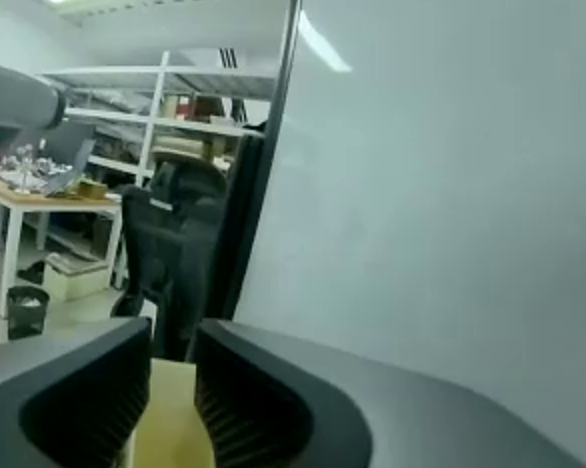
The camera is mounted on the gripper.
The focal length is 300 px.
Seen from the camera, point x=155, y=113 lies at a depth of 1.9 m.
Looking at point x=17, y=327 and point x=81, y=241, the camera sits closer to point x=17, y=327.
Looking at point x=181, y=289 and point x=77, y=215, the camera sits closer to point x=181, y=289.
